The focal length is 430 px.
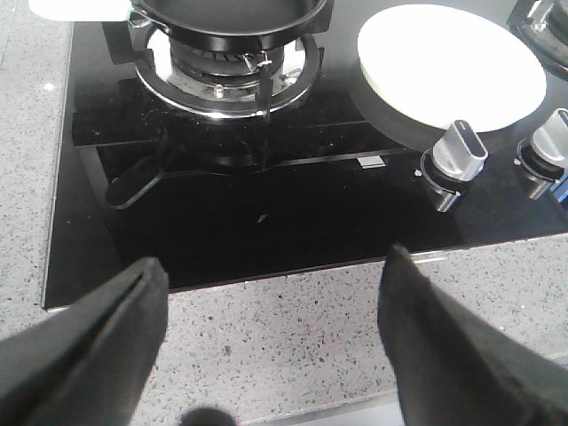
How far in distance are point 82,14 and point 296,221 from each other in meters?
0.199

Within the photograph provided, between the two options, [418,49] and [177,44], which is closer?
[177,44]

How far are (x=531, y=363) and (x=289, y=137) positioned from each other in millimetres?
320

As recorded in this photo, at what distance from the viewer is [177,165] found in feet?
1.138

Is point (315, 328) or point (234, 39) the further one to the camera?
point (234, 39)

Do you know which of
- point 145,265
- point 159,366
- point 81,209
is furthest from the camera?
point 81,209

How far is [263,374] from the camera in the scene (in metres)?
0.263

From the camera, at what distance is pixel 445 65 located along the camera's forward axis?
17.96 inches

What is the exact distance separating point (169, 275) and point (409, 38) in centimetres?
35.9

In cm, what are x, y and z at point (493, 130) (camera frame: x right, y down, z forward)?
(19.4, -5.8, 40.6)

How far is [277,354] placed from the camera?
10.63 inches

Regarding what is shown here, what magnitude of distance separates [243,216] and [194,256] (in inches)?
1.86

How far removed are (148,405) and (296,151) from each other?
8.47 inches

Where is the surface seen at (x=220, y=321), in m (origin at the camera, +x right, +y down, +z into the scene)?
(-0.041, 0.082, 0.279)

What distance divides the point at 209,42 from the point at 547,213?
0.976ft

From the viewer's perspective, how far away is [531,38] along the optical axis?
1.641 ft

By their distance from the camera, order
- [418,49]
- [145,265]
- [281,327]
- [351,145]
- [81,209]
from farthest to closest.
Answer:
[418,49], [351,145], [81,209], [281,327], [145,265]

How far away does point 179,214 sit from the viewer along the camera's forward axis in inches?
12.60

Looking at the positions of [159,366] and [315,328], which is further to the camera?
[315,328]

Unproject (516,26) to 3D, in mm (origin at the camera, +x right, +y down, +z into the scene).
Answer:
(272, -197, 516)

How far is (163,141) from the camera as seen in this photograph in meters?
0.361

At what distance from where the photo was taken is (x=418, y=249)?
1.060 feet

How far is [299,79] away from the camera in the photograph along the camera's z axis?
1.359ft
